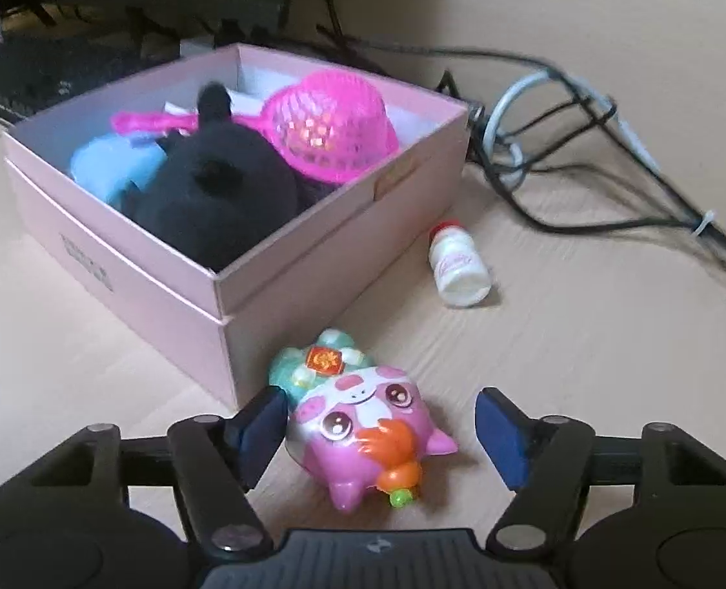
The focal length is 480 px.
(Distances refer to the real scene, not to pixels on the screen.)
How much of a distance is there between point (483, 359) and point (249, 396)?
0.335ft

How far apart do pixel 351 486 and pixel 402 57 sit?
0.356 metres

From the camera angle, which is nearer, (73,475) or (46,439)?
(73,475)

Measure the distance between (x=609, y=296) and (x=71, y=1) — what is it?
2.103 feet

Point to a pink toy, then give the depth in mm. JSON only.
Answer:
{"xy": [367, 425], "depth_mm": 141}

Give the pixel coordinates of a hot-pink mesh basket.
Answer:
(332,132)

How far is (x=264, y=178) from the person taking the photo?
7.67 inches

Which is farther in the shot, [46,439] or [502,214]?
[502,214]

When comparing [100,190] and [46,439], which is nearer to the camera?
[46,439]

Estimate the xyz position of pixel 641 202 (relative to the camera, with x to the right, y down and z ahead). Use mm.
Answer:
(207, -68, 312)

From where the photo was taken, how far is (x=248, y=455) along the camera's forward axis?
0.338ft

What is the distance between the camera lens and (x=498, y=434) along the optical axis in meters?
0.115

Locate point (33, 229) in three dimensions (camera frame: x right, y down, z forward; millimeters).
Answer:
(-188, -36, 227)

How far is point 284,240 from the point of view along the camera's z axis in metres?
0.156

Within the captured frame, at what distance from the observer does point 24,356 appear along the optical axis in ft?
0.597

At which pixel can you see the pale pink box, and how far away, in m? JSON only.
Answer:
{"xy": [167, 287], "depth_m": 0.149}

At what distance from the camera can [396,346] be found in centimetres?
21.1

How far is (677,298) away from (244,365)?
0.833ft

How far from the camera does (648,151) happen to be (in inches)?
11.61

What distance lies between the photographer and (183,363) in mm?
180
